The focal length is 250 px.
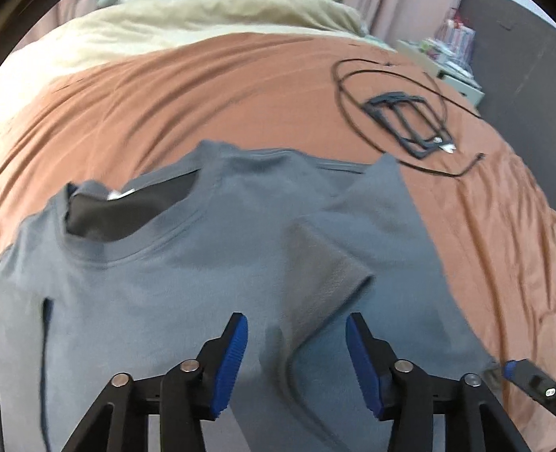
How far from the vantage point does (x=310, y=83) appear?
0.312 metres

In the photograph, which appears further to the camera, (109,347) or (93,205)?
(93,205)

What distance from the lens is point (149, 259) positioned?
16.0 centimetres

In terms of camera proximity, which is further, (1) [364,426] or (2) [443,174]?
(2) [443,174]

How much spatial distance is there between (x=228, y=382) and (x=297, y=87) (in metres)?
0.340

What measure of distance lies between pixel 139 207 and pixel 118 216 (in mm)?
20

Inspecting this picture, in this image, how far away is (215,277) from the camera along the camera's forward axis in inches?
6.34

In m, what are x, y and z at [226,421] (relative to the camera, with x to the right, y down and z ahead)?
(-0.032, 0.110, 0.106)

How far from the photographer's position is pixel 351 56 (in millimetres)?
386

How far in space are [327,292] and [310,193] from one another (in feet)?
0.326

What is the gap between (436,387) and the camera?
0.056m

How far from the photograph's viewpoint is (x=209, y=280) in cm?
15.9

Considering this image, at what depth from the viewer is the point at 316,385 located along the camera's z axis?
12.0 centimetres

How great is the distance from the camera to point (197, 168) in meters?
0.218

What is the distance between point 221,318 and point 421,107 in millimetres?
419

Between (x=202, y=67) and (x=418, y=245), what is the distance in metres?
0.346

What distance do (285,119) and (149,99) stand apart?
0.573 feet

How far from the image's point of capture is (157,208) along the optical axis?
0.602ft

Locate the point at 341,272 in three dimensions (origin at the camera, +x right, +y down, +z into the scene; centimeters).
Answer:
(3.9, 2.8, 14.7)

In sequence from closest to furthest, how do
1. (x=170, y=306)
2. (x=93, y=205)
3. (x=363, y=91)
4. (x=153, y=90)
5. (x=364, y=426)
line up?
(x=364, y=426), (x=170, y=306), (x=93, y=205), (x=153, y=90), (x=363, y=91)

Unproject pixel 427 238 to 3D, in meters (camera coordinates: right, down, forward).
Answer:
(0.127, 0.008, 0.182)

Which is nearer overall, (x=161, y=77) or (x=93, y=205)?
(x=93, y=205)

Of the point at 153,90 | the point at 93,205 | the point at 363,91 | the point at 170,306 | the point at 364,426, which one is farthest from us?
the point at 363,91
